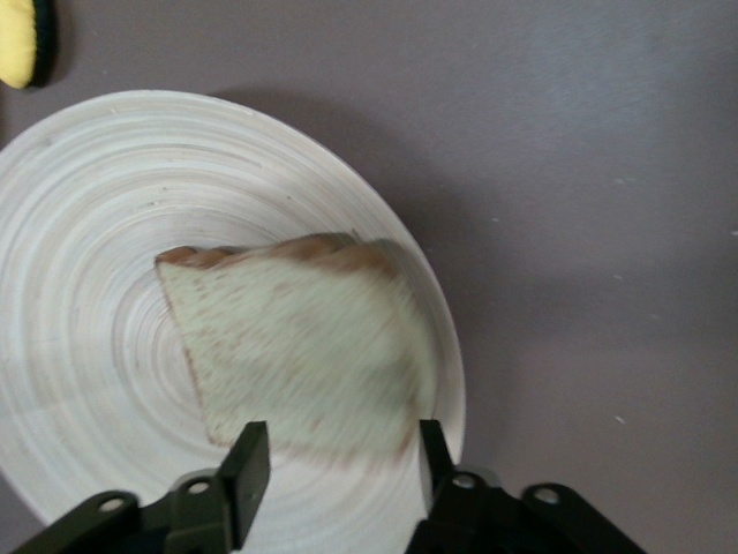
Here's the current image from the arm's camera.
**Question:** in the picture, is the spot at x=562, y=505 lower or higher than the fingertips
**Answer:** lower

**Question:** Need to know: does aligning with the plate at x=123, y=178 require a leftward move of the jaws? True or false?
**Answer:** true

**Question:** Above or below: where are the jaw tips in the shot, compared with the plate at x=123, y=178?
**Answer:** below

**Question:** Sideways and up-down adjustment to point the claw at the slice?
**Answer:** left: 19 mm, up: 29 mm

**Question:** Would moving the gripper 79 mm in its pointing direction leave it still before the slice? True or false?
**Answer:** false

